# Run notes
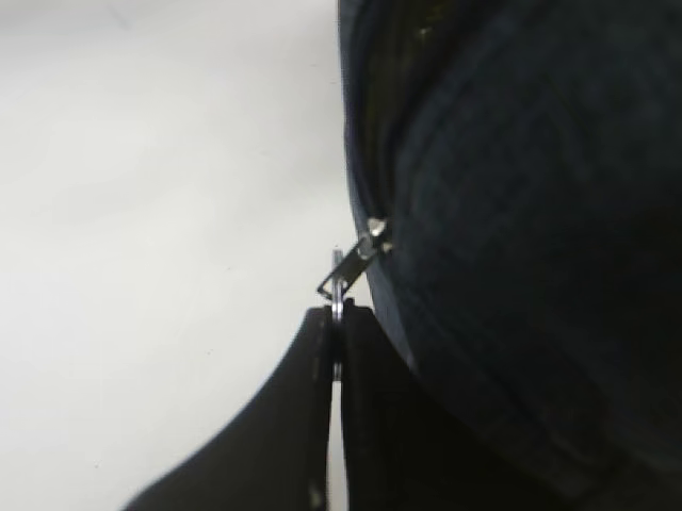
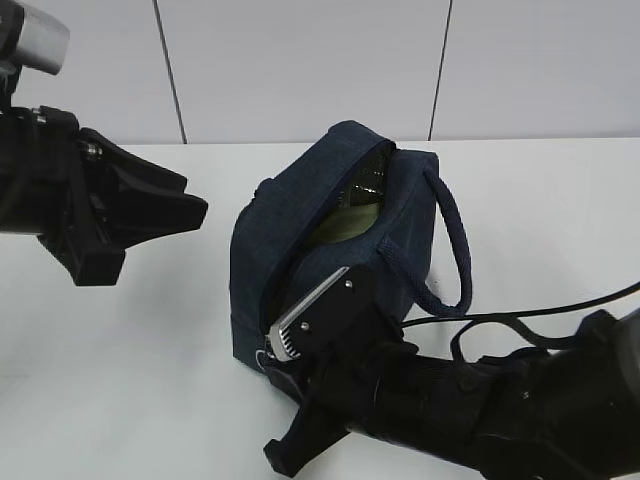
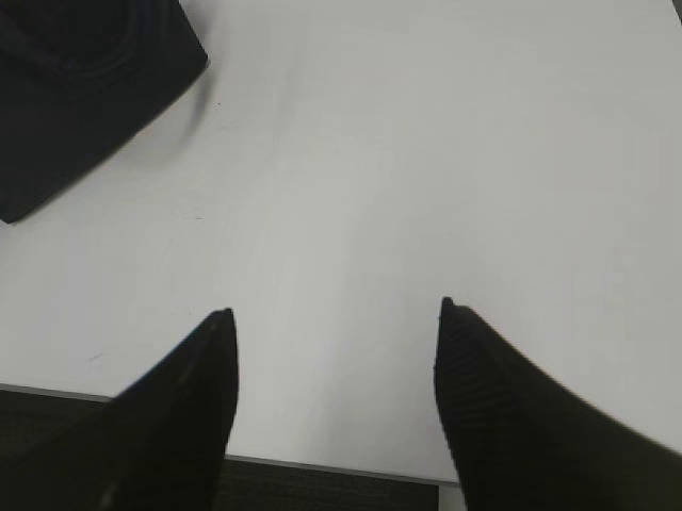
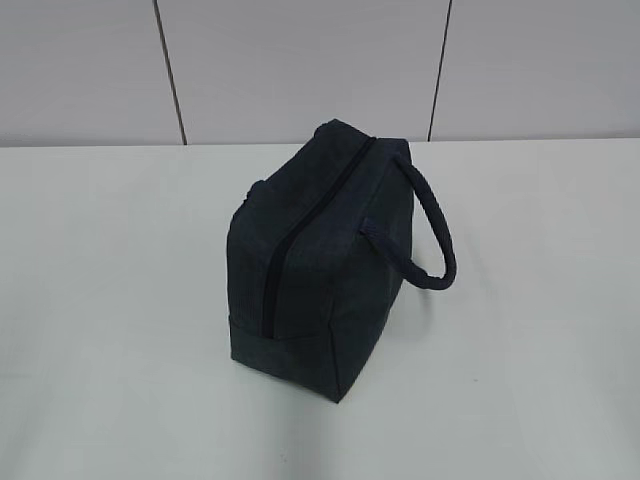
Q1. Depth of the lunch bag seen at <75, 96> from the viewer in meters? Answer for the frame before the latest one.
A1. 0.379

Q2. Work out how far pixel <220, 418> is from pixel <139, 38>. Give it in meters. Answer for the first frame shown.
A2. 0.239

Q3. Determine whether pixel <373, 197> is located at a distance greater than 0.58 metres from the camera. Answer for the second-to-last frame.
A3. Nope

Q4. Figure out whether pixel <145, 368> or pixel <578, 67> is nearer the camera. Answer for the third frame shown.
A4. pixel <145, 368>

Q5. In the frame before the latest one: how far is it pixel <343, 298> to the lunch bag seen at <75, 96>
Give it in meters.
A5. 0.241

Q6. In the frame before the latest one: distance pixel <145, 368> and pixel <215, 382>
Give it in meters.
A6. 0.274

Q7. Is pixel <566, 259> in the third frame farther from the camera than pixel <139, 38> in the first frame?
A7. Yep

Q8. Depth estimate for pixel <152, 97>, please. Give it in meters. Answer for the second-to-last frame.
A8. 0.447

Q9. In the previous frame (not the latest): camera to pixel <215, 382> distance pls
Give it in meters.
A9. 0.100

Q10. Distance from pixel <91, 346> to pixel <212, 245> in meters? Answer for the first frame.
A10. 0.058

